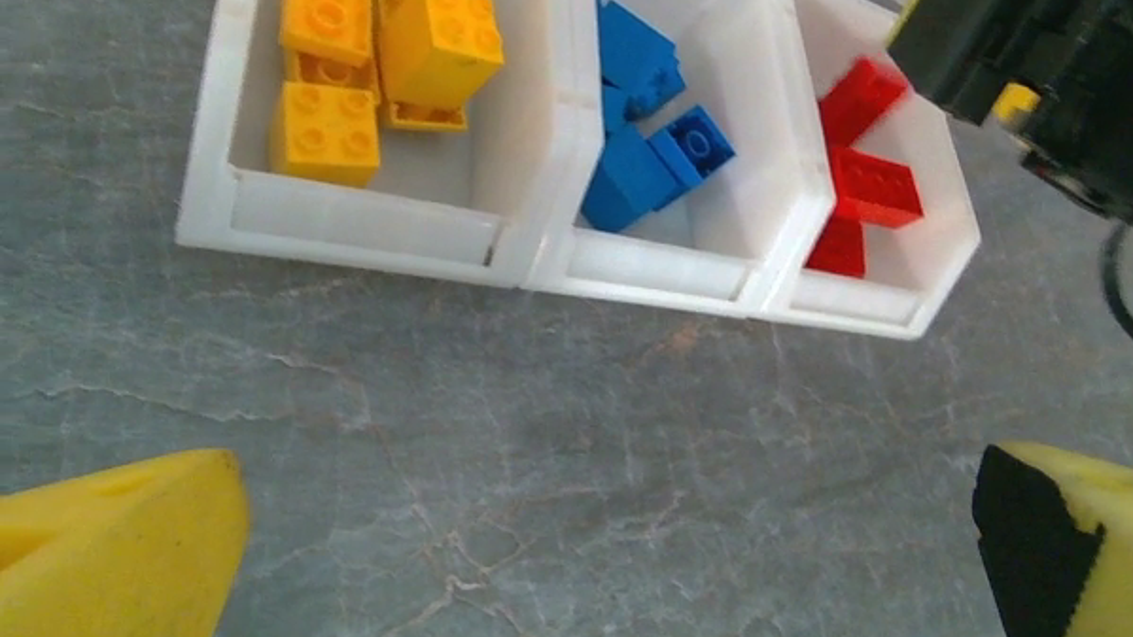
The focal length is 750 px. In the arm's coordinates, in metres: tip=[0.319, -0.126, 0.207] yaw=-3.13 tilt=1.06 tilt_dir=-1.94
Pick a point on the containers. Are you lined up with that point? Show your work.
Containers: pixel (360, 237)
Where the gripper would land if lowered straight down: (283, 558)
Gap right in the image ≈ -0.001 m
Gap up in the image ≈ 0.100 m
Image right, in the arm's axes = (cos(yaw), sin(yaw)) = (cos(-3.13), sin(-3.13)) = (-1.000, -0.012)
Image up, in the arm's axes = (-sin(yaw), cos(yaw)) = (0.012, -1.000)
Move = gap right × image right + gap up × image up = -0.001 × (-1.000, -0.012) + 0.100 × (0.012, -1.000) = (0.002, -0.100) m
Goal = tip + move = (0.319, -0.126) + (0.002, -0.100) = (0.321, -0.226) m
Distance to move = √(0.002² + (-0.100)²) = 0.100 m
Lined up (within 0.02 m)? 0.100 ≥ 0.02, so no
